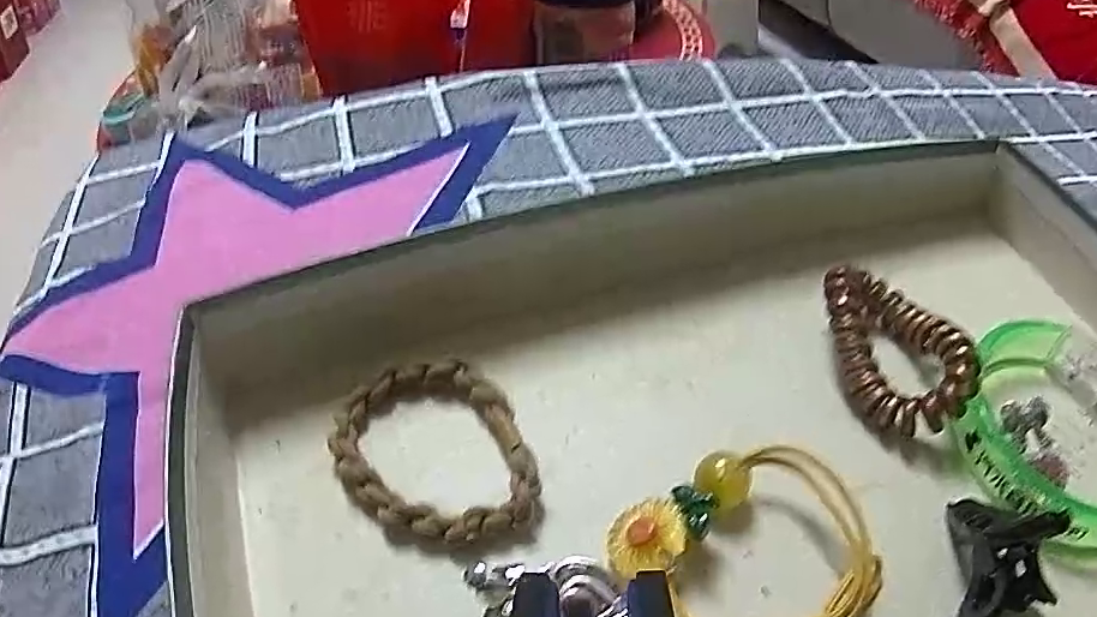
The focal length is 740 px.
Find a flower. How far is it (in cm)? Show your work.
Location: (651, 534)
Opposite edges: (606, 547), (688, 527)
Apparent size = sqrt((688 - 606)^2 + (547 - 527)^2) = 84 px
True size ≈ 1.8 cm
Distance = focal length * true size / apparent size = 740 * 1.8 / 84 = 15.9 cm
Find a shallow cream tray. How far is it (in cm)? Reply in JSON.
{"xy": [651, 328], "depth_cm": 21.2}
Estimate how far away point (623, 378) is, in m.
0.200
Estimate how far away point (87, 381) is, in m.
0.199
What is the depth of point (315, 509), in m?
0.173
